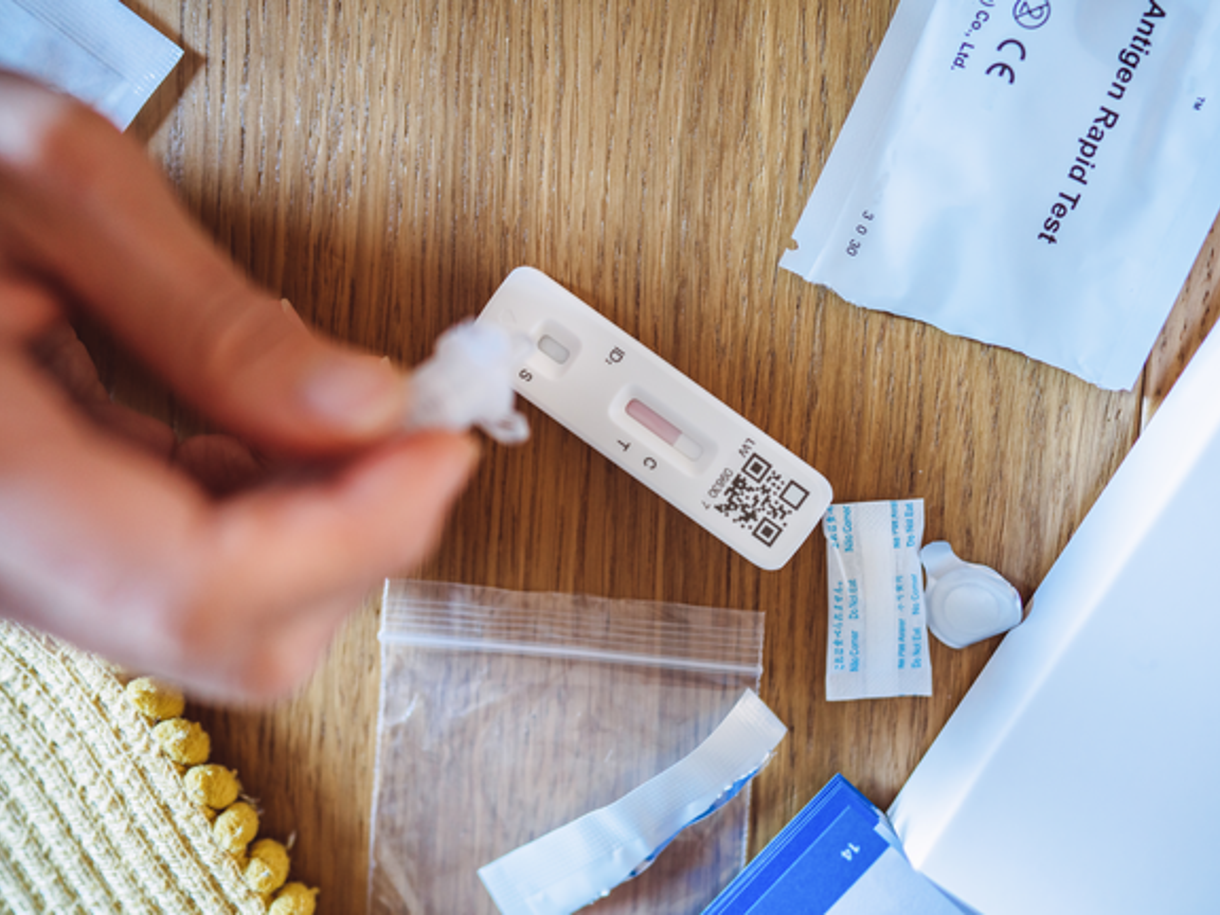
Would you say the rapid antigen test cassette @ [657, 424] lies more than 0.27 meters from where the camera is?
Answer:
No.
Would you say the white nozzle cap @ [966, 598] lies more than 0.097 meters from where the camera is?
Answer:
Yes.
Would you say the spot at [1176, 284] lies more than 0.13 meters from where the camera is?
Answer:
Yes.
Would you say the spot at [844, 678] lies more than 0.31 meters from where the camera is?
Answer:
No.
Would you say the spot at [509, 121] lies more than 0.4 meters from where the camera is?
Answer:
No.
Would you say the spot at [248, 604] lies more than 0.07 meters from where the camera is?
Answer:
Yes.
